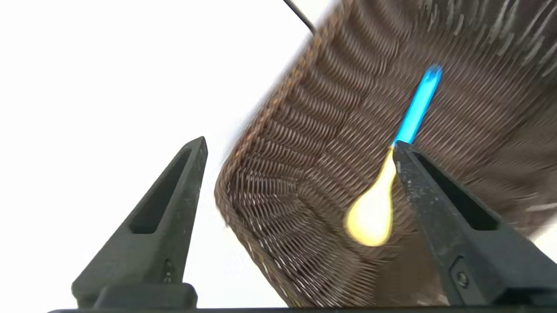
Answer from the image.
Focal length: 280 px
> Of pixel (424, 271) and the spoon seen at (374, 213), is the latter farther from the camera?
Yes.
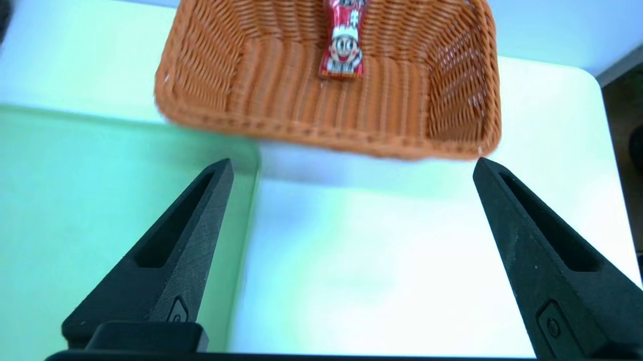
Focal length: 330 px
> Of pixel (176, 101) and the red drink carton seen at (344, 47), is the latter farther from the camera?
Yes.
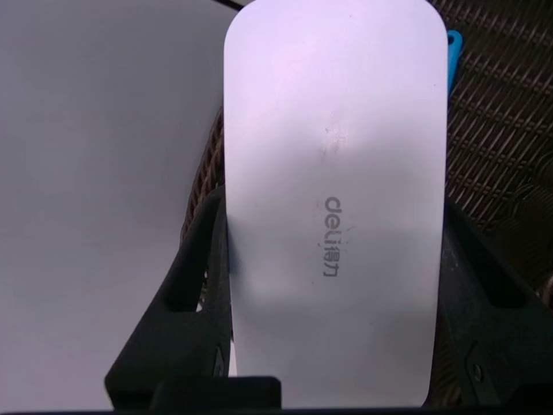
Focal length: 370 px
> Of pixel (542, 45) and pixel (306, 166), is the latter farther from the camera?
No.
